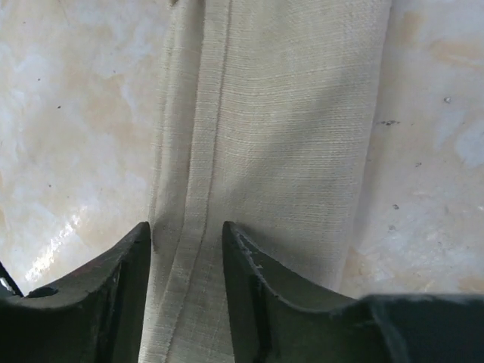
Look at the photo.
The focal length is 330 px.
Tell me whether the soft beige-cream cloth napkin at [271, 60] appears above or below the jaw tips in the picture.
Above.

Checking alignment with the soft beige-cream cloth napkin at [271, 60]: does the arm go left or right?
right

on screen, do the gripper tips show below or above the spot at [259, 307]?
Above.

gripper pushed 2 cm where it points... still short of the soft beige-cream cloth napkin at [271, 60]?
Yes.

